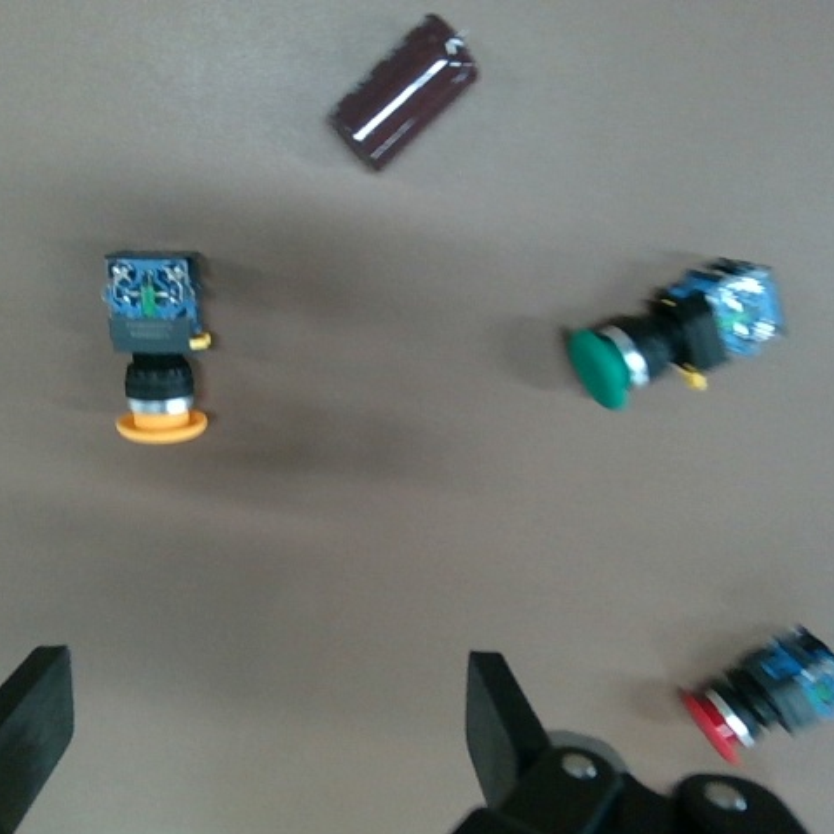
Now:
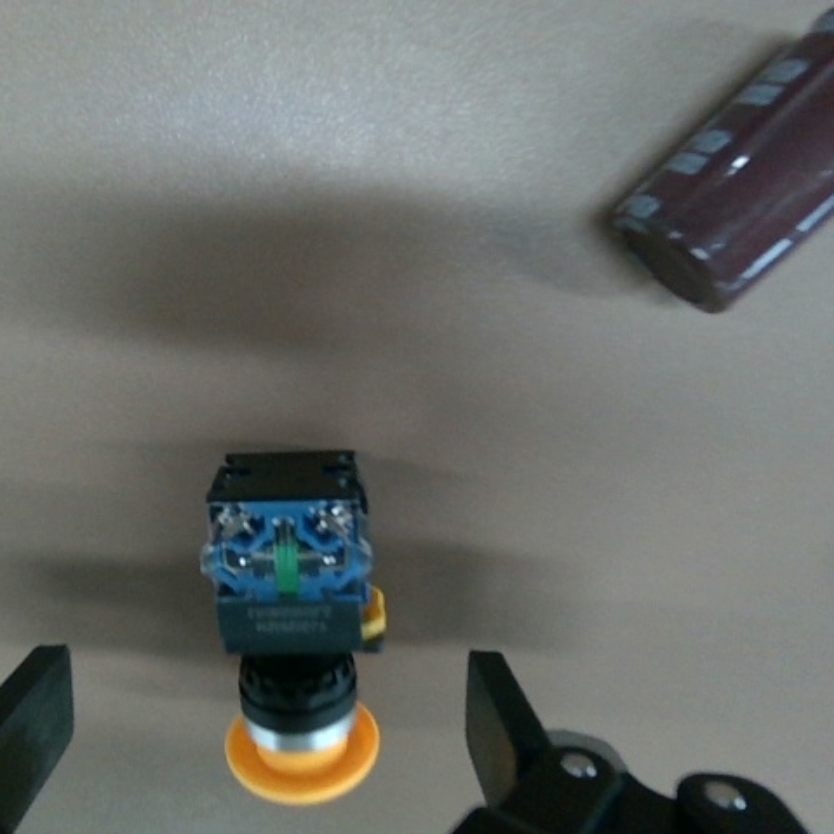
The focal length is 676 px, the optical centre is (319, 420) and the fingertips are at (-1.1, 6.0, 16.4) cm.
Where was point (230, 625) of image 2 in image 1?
[116, 331]
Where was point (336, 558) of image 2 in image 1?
[175, 296]
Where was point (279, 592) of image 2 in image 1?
[144, 315]
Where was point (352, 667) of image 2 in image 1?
[189, 373]
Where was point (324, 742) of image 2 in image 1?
[172, 410]
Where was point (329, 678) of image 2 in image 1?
[173, 372]
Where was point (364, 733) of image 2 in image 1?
[198, 414]
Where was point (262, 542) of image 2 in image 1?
[135, 285]
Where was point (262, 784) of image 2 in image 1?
[136, 435]
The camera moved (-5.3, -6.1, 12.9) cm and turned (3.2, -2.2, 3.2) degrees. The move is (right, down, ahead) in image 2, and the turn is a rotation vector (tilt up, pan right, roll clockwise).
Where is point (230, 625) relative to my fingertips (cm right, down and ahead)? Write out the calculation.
Same point in image 1: (116, 331)
Lens distortion: small
Without the rotation = (116, 331) rotated by (-3.2, 2.2, -3.2) degrees = (141, 380)
Parallax in y = 380 - 625 = -245 px
Pixels from centre = 380 - 420 = -40 px
Depth = (focal length · move down - pixels from centre · move ahead) / parallax = (676 · (-6.1) - (-40) · 12.9) / (-245) = (-4123.6 - (-516)) / (-245) = -3607.6 / (-245) = 14.7 cm
Right of the camera = (x - centre x) · depth / focal length = (230 - 319) · 14.7 / 676 = -1.9 cm
Down from the camera = (y - centre y) · depth / focal length = (625 - 420) · 14.7 / 676 = 4.5 cm
From the fingertips = (right, down, depth) - fingertips = (-1.9, 4.5, 14.7) - (-1.1, 6.0, 16.4) = (-0.8, -1.5, -1.7) cm
Between the fingers? maybe
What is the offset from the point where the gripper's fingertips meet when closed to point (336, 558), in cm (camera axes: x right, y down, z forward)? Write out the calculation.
Same point in image 1: (175, 296)
Lens distortion: small
Without the rotation = (175, 296) rotated by (-3.2, 2.2, -3.2) degrees = (197, 343)
Parallax in y = 343 - 558 = -215 px
Pixels from centre = 343 - 420 = -77 px
Depth = (focal length · move down - pixels from centre · move ahead) / parallax = (676 · (-6.1) - (-77) · 12.9) / (-215) = (-4123.6 - (-993.3)) / (-215) = -3130.3 / (-215) = 14.6 cm
Right of the camera = (x - centre x) · depth / focal length = (336 - 319) · 14.6 / 676 = 0.4 cm
Down from the camera = (y - centre y) · depth / focal length = (558 - 420) · 14.6 / 676 = 3.0 cm
From the fingertips = (right, down, depth) - fingertips = (0.4, 3.0, 14.6) - (-1.1, 6.0, 16.4) = (1.5, -3.0, -1.8) cm
Between the fingers? no
